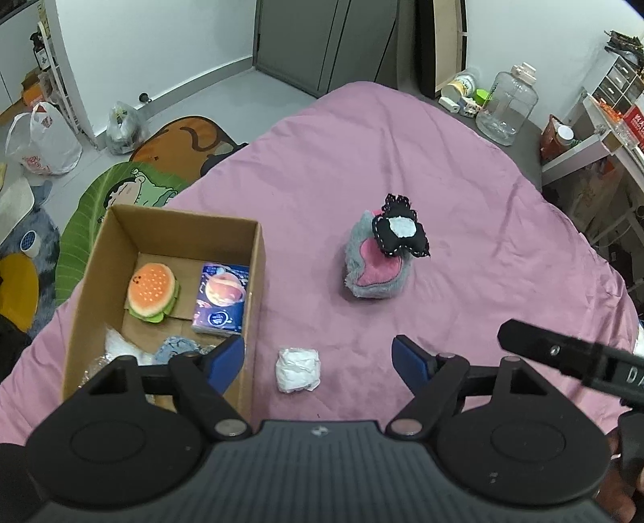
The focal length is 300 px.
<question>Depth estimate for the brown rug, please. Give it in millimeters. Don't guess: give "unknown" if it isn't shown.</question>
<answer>Judging by eye, the brown rug is 978 millimetres from the camera.</answer>
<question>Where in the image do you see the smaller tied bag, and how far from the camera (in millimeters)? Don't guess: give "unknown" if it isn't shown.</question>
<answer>(123, 126), 821 millimetres</answer>
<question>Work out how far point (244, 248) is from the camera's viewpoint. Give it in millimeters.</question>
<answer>Seen from the camera, point (244, 248) lies at a depth of 278 millimetres.</answer>
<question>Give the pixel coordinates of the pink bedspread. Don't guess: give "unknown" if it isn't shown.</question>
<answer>(402, 161)</answer>
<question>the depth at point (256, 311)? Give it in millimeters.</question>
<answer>The depth of point (256, 311) is 255 millimetres.</answer>
